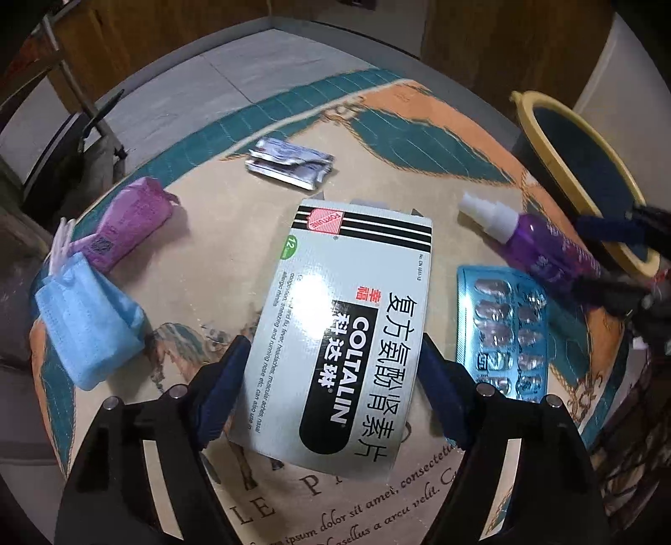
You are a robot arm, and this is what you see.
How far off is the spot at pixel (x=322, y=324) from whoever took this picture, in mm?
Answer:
The depth is 105 millimetres.
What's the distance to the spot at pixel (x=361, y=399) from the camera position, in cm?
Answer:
I'd estimate 9.3 centimetres.
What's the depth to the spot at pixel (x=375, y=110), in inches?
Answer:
Close to 7.4 inches.
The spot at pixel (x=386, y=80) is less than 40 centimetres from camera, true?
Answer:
Yes
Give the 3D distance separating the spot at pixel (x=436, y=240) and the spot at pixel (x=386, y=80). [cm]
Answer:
About 19.6 centimetres apart.
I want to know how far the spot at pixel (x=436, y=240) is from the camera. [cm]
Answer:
The camera is 14.3 centimetres from the spot at pixel (x=436, y=240).
